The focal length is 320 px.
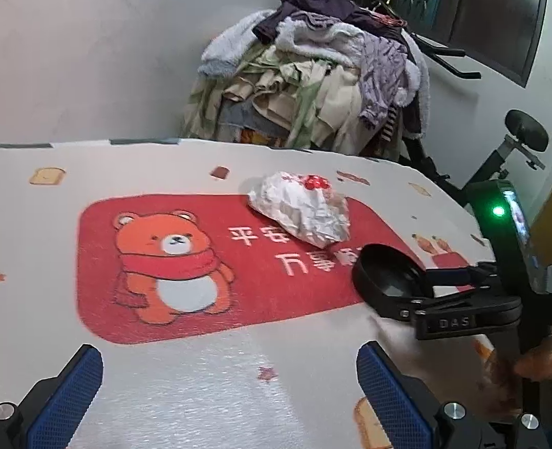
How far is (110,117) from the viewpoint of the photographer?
3.011 feet

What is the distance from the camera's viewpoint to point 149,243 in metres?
0.261

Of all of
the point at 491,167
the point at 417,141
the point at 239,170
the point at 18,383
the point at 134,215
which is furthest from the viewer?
the point at 417,141

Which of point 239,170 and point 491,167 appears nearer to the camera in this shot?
point 239,170

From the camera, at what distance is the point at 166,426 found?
0.471 ft

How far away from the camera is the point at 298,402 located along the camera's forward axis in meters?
0.182

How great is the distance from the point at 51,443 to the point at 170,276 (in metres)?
0.187

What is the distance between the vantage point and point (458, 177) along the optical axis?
1.340 m

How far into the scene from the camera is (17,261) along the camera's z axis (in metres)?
0.192

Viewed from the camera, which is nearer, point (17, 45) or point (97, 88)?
point (17, 45)

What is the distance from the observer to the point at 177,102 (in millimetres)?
1057

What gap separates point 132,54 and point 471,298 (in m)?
1.074

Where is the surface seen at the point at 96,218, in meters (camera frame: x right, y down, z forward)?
(-0.170, -0.009, 0.266)

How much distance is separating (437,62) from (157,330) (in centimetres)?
167.7

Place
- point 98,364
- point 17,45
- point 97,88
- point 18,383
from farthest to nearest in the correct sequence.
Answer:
point 97,88, point 17,45, point 18,383, point 98,364

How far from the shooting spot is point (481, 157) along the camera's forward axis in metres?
1.233

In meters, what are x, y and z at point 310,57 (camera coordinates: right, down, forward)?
(0.112, -0.478, 0.815)

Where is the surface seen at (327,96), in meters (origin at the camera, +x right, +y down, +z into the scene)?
(0.147, -0.345, 0.800)

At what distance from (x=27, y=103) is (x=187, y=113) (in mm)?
564

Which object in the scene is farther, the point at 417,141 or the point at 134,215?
the point at 417,141

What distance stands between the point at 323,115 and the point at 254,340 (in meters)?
0.703

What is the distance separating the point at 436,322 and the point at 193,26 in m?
1.121

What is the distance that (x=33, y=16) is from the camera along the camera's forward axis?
0.550 metres
